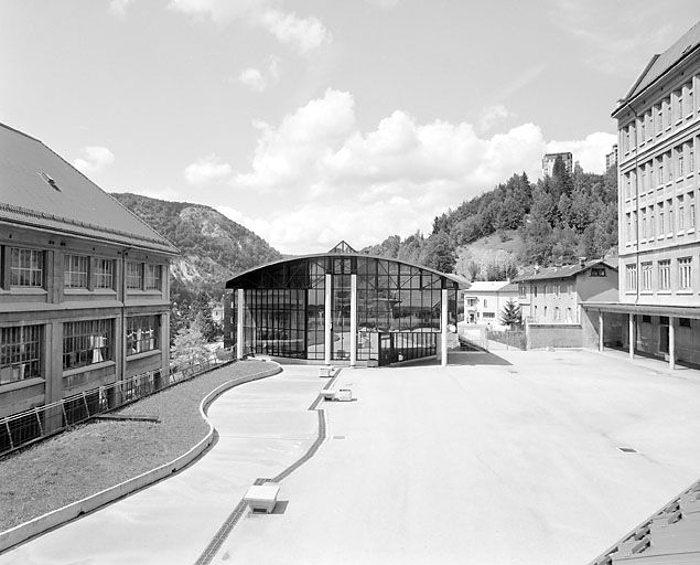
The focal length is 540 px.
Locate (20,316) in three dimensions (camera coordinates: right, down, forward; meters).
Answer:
(-12.28, 1.25, 19.94)

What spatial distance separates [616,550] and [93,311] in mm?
24567

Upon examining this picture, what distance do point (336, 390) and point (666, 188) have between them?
29.4m

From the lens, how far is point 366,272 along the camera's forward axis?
39438mm

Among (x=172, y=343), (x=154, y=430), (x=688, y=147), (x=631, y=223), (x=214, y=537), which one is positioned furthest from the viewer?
(x=172, y=343)

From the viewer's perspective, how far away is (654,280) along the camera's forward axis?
136 feet

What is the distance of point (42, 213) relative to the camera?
21094 mm

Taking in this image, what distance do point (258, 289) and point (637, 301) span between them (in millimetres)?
30843

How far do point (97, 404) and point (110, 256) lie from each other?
23.6ft

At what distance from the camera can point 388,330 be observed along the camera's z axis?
3934 centimetres

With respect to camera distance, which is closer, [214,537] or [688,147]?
[214,537]

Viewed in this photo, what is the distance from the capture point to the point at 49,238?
21.7 meters

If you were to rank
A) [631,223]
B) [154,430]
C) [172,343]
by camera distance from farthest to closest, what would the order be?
[172,343] → [631,223] → [154,430]

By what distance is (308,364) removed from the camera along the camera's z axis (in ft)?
131

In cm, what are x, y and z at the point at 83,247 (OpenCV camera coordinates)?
(-1206, -157, 2420)

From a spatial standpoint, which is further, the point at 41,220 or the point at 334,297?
the point at 334,297

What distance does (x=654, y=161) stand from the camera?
4153 centimetres

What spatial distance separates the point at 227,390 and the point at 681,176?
3422cm

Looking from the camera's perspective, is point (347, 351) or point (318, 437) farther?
point (347, 351)

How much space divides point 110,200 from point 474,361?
28121 millimetres

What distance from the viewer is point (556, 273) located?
191 feet

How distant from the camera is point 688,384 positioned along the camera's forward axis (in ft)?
103

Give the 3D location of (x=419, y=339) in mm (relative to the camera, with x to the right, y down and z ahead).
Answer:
(5263, 4302, 40562)
